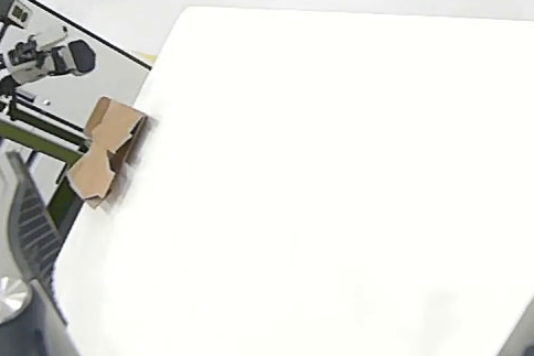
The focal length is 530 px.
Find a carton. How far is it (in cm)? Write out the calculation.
Position in the image: (106, 162)
Endpoints: (84, 202), (127, 105)
Span in pixels = sqrt((127 - 84)^2 + (202 - 105)^2) = 106 px
Actual span: about 15.6 cm
Distance from the camera = focal length * actual span / span in pixels = 530 * 15.6 / 106 = 78.0 cm
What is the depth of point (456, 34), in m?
0.417
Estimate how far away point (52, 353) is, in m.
0.071
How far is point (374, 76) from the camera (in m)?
0.467
